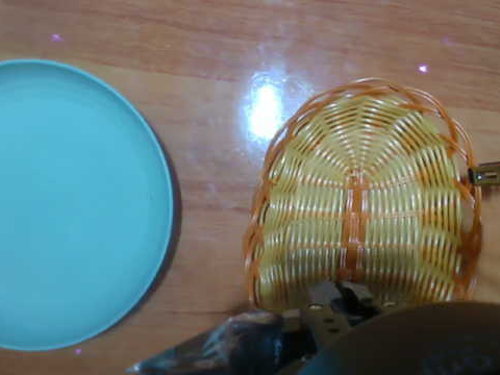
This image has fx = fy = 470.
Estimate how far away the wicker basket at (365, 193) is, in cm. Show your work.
True size ≈ 14.2 cm
Opposite edges: (254, 198), (473, 187)
Size in the image = √((473 - 254)² + (198 - 187)²) = 219 px
Distance from the camera = focal length · true size / size in the image = 470 · 14.2 / 219 = 30.5 cm
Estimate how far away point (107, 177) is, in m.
0.344
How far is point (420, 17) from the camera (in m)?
0.338
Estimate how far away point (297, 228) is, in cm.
33.2
